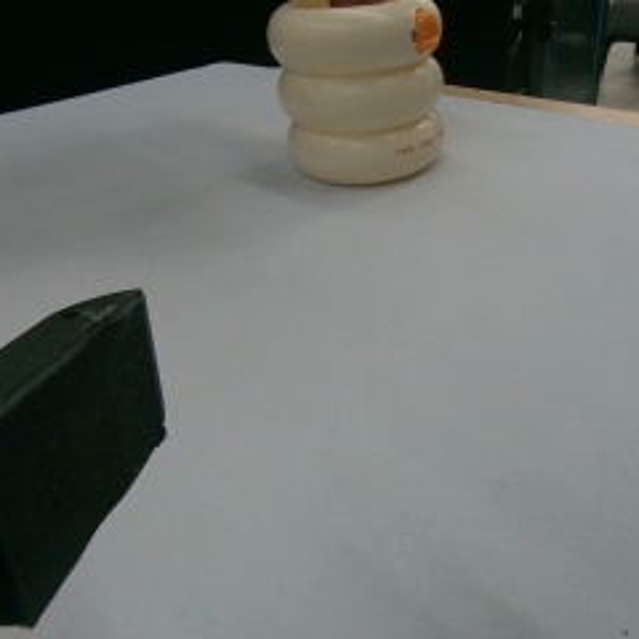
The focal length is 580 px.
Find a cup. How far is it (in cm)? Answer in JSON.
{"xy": [360, 89], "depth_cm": 32.7}
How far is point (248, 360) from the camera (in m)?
0.23
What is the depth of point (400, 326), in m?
0.24
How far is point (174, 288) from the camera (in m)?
0.28
